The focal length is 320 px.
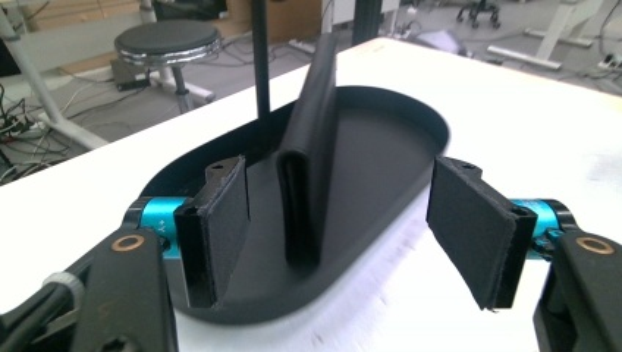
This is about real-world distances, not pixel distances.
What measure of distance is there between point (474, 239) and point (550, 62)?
271.8 centimetres

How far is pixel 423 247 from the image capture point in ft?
0.753

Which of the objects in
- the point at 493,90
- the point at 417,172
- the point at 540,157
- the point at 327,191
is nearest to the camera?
the point at 327,191

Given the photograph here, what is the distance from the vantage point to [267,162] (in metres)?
0.302

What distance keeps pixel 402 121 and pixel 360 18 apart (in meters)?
1.064

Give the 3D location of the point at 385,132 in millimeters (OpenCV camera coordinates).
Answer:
(80, -47, 346)

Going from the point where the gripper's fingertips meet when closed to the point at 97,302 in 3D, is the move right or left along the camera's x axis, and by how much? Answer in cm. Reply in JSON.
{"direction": "left", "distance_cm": 4.4}

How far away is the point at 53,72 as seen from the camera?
1.920 m

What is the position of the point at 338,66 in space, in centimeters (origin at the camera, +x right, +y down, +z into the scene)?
(4.1, -16.7, 48.7)

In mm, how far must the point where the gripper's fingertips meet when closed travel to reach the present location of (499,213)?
53

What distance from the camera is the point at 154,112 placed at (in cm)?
164.7

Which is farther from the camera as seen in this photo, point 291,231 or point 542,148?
point 542,148

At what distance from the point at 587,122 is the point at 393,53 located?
0.941 feet

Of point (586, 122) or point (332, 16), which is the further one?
point (332, 16)

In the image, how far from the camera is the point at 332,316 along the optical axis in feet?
0.623

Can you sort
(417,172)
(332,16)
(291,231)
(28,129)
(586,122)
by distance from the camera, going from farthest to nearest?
1. (332,16)
2. (28,129)
3. (586,122)
4. (417,172)
5. (291,231)

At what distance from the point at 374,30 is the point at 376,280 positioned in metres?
1.271

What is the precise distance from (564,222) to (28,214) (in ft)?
1.092

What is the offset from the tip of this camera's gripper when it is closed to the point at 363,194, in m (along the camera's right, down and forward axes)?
(0.034, 0.008, 0.157)

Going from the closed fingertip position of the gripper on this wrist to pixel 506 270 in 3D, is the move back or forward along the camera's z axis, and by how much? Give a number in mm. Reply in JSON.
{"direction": "back", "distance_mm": 40}

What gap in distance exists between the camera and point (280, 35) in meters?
2.464

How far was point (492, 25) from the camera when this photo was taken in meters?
2.903

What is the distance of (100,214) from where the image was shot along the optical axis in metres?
0.250

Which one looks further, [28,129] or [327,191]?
[28,129]

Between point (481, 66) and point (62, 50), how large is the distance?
5.327ft

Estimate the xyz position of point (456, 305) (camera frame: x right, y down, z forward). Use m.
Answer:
(0.090, 0.080, 0.195)

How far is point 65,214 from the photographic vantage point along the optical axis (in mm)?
249
